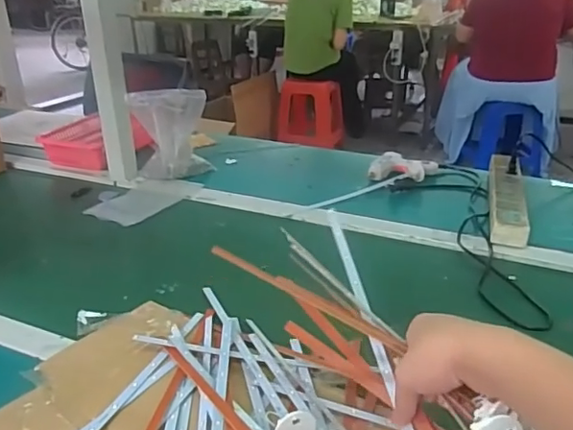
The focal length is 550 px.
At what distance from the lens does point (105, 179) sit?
43.02 inches

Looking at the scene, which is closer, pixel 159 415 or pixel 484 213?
pixel 159 415

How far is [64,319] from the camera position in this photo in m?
0.742

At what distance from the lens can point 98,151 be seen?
113.3cm

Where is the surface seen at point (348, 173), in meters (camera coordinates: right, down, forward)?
(0.124, -0.083, 1.100)

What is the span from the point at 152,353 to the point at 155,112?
0.574m

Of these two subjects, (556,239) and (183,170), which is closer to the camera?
(556,239)

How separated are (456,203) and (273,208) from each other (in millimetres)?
328

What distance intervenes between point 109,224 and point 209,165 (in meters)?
0.273

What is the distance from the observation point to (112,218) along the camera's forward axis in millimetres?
938

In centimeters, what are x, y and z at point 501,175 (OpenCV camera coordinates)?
(39.1, -7.2, 100.5)

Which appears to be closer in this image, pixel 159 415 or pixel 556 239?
pixel 159 415

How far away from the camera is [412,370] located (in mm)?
425

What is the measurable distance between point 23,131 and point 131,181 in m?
0.560

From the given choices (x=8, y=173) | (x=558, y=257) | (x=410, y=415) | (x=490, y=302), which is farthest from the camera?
(x=8, y=173)

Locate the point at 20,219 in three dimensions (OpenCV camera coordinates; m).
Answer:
(-0.463, 0.008, 0.962)

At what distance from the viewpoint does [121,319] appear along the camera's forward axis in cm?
66.0

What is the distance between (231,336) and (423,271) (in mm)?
309

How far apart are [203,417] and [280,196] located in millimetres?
577

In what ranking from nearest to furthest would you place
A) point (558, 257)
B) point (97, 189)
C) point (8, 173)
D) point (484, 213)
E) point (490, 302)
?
point (490, 302) < point (558, 257) < point (484, 213) < point (97, 189) < point (8, 173)

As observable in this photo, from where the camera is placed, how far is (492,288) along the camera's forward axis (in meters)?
0.720

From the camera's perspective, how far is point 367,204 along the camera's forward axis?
1011 mm

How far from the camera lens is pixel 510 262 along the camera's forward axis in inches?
30.76
